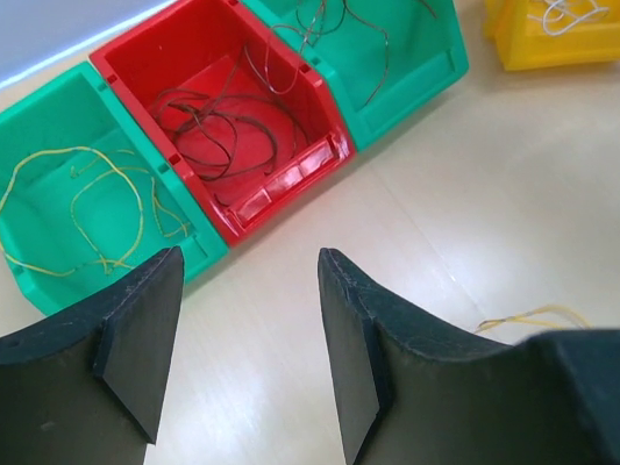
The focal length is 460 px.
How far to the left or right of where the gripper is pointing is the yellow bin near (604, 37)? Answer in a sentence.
The left/right displacement of the yellow bin relative to the tool tip is 271 millimetres to the right.
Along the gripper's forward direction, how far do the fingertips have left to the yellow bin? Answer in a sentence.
Only counting the approach direction, the yellow bin is forward of the fingertip plane by 242 millimetres.
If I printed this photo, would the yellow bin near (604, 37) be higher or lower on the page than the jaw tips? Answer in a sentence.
The yellow bin near (604, 37) is higher in the photo.
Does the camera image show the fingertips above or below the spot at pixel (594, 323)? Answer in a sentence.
In the camera image, the fingertips are above the spot at pixel (594, 323).
